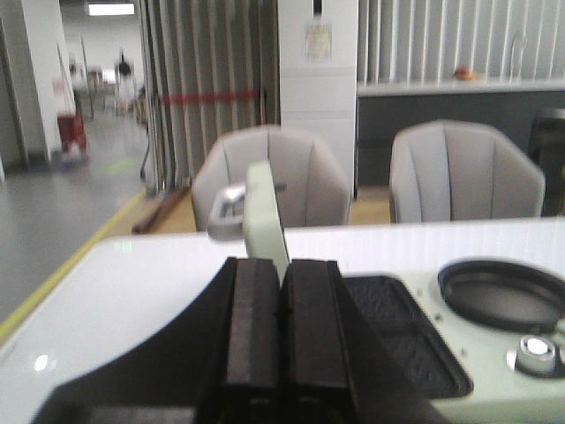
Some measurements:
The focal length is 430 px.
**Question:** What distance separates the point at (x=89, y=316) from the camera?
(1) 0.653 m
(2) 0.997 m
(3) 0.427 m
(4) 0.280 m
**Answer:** 1

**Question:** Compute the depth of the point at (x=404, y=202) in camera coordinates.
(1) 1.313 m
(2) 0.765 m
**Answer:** 1

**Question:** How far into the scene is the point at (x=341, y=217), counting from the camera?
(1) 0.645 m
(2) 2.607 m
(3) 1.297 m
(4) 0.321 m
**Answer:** 3

